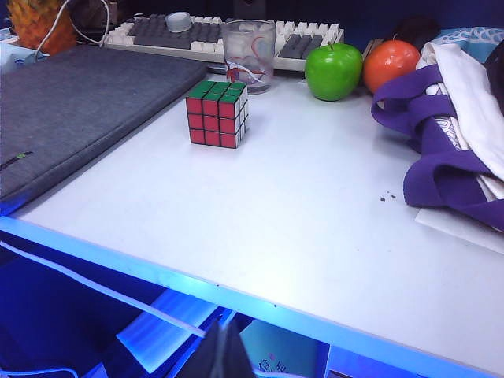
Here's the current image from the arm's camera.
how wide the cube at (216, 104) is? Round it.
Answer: 7 centimeters
